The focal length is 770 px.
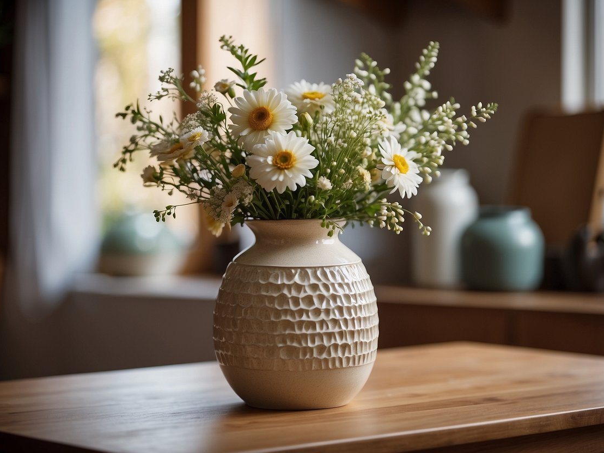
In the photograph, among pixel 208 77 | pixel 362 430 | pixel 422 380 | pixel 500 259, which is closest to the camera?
pixel 362 430

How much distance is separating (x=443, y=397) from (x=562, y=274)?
1483mm

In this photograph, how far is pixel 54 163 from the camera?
3220mm

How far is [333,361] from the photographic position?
3.22 feet

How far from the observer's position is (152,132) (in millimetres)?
1116

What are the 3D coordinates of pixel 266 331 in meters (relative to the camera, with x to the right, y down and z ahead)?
(-0.05, 0.13, 0.98)

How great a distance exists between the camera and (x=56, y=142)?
323 cm

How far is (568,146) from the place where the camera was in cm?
251

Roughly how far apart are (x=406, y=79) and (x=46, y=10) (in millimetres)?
1526

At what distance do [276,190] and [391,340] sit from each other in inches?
57.6

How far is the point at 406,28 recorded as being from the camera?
3.10m

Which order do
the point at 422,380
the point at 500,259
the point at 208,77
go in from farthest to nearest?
the point at 208,77, the point at 500,259, the point at 422,380

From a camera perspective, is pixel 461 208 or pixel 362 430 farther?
pixel 461 208

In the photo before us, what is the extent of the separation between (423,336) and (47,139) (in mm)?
1847

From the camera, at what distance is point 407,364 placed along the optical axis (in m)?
1.38

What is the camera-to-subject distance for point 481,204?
291 cm

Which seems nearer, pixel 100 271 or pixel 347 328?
pixel 347 328

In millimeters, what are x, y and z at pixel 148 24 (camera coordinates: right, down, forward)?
(-658, -868, 3303)

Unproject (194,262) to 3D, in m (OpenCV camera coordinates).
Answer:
(-0.45, 0.15, 3.22)

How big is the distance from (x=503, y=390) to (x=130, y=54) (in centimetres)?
265

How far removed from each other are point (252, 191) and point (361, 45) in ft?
7.38

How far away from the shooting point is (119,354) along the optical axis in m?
3.00
